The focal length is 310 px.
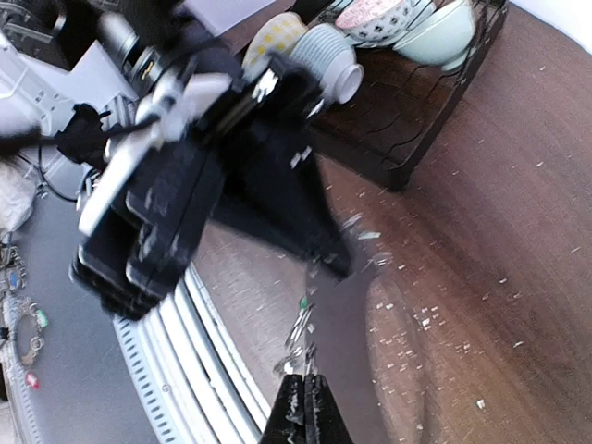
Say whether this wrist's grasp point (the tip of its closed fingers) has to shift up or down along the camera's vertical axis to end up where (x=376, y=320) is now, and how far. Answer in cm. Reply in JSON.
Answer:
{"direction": "down", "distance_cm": 4.5}

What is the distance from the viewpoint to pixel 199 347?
335 millimetres

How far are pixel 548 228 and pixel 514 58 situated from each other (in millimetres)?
267

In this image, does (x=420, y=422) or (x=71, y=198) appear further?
(x=71, y=198)

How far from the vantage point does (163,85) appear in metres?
0.12

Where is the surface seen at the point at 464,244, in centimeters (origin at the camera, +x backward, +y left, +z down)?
(-29.4, -17.0, 2.6)

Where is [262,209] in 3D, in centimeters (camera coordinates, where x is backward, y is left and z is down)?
(-14.2, 1.7, -0.4)

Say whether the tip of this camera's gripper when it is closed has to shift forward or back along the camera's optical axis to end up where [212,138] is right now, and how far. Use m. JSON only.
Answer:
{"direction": "forward", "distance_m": 0.035}

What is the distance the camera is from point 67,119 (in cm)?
35.7

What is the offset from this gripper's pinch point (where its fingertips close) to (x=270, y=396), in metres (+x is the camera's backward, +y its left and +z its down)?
(-0.202, 0.032, 0.132)

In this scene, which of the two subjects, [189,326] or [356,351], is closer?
[356,351]

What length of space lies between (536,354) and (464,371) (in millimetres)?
80

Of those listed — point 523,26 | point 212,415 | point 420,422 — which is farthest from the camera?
point 523,26

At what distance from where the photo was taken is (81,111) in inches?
14.86

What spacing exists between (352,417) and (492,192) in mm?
279

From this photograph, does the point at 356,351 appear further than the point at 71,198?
No

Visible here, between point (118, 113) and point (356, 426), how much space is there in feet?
2.27

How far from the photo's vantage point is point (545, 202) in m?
0.28

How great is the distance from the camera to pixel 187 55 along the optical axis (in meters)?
0.12

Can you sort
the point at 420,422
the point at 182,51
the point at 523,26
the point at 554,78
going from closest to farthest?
the point at 182,51, the point at 420,422, the point at 554,78, the point at 523,26

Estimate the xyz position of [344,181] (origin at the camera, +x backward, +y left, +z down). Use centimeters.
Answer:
(-35.9, -5.2, -4.3)

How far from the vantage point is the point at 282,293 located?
0.33 m

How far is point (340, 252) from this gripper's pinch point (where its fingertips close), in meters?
0.08

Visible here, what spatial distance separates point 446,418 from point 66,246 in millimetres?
637

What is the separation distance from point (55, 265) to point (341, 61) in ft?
1.95

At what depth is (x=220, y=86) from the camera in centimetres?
12.6

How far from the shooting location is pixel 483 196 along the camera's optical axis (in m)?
0.30
